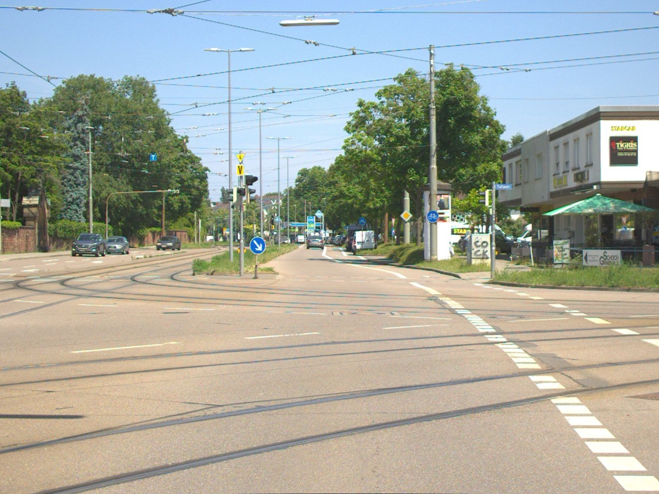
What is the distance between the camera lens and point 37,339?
66.7 ft

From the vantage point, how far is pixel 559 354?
58.2ft

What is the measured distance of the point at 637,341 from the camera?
782 inches

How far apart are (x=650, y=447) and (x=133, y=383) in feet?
19.6

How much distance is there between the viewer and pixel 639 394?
13.4m

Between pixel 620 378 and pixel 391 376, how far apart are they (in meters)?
2.42

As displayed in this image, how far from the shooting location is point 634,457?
31.9 ft

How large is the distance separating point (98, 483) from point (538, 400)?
5.51m

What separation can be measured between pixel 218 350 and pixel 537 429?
26.5ft

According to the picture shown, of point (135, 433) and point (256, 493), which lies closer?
point (256, 493)

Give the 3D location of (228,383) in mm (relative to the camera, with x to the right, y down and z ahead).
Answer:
(-1021, 1372, 14304)

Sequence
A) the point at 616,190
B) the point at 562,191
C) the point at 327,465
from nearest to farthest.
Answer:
the point at 327,465
the point at 616,190
the point at 562,191

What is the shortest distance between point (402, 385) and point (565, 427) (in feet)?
10.6

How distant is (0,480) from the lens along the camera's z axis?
29.0ft

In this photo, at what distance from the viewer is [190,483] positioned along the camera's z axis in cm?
877

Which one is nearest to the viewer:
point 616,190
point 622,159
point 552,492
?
point 552,492

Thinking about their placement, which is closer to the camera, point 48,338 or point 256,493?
point 256,493

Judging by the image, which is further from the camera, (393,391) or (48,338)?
(48,338)

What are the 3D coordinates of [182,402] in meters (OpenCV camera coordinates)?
(-1.34, 1.40, 12.86)

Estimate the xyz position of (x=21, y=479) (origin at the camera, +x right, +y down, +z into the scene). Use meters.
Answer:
(-1.93, 1.44, 8.85)

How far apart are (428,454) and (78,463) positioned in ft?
7.94

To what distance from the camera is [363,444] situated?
33.8 feet

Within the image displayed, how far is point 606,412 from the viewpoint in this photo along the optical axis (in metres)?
12.0
